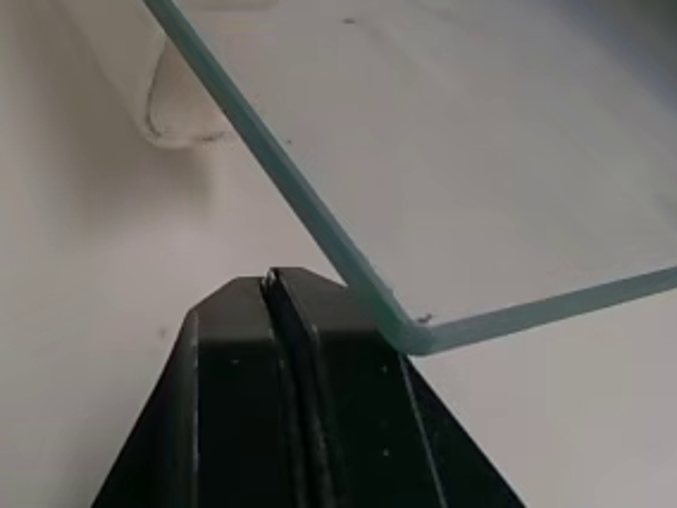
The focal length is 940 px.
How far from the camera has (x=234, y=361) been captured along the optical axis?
73 millimetres

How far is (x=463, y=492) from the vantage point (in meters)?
0.068

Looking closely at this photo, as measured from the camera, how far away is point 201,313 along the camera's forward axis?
8.1 cm

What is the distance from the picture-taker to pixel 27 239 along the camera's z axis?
0.143m

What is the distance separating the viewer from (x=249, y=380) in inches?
2.83

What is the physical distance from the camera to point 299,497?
2.57 inches

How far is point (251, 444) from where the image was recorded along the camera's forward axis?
0.067 metres

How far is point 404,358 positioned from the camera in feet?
0.254

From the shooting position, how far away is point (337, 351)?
0.075 metres

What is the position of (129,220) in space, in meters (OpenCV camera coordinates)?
(-0.034, -0.005, 0.150)
